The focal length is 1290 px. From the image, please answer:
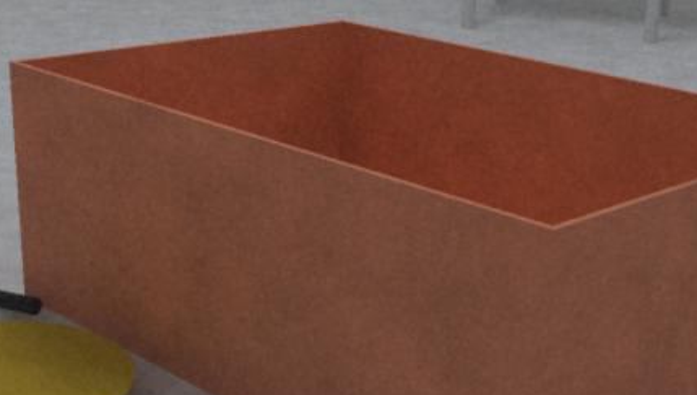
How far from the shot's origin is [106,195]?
3.528 ft

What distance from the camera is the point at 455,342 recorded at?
2.656 feet

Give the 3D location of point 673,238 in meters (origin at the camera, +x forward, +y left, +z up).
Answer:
(0.831, -0.212, -0.026)

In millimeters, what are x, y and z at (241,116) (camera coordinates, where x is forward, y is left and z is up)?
(1337, 110, 83)

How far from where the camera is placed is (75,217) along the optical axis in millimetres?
1118

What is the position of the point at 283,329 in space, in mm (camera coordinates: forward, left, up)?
(936, 47, -96)

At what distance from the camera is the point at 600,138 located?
3.885 ft

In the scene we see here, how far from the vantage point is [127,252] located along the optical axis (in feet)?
3.506

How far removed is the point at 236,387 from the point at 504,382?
0.914ft

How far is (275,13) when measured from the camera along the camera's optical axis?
9.243ft

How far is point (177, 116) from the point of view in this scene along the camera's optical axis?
0.981 meters

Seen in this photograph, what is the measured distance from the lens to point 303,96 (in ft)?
4.563

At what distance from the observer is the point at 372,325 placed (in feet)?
2.835
